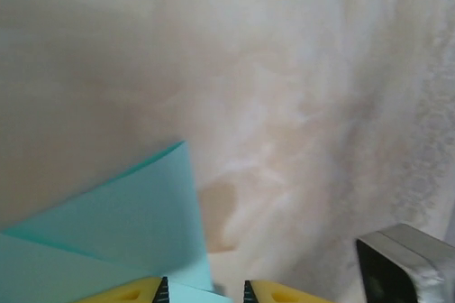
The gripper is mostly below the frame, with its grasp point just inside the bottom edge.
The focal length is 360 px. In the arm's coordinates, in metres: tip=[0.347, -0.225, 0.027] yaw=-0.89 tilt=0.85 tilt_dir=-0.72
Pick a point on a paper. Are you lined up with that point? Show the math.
Paper: at (139, 221)
Going straight down, the gripper lands at: (177, 278)
Gap right in the picture ≈ -0.012 m
Gap up in the picture ≈ 0.022 m
Picture right, in the arm's axes = (cos(yaw), sin(yaw)) = (cos(-0.89), sin(-0.89)) = (0.629, -0.777)
Picture up, in the arm's axes = (-sin(yaw), cos(yaw)) = (0.777, 0.629)
Move = gap right · picture right + gap up · picture up = -0.012 · (0.629, -0.777) + 0.022 · (0.777, 0.629) = (0.010, 0.023) m
Goal = tip + move = (0.347, -0.225) + (0.010, 0.023) = (0.357, -0.202) m
Length of the move = √(0.010² + 0.023²) = 0.025 m
Lined up (within 0.02 m)? 0.025 ≥ 0.02, so no
